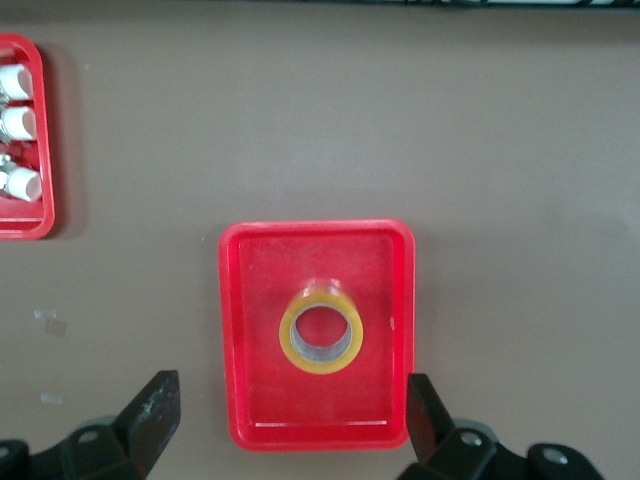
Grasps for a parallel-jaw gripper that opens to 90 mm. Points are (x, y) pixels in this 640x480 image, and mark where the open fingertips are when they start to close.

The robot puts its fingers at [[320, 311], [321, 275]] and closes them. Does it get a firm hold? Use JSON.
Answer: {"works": true}

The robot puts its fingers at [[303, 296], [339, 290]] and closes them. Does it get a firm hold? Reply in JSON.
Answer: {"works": false, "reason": "too_narrow"}

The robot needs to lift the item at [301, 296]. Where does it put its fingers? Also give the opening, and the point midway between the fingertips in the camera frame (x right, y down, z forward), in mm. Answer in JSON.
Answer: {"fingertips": [[273, 323], [303, 324]], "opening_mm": 41, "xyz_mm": [-48, 116, 546]}

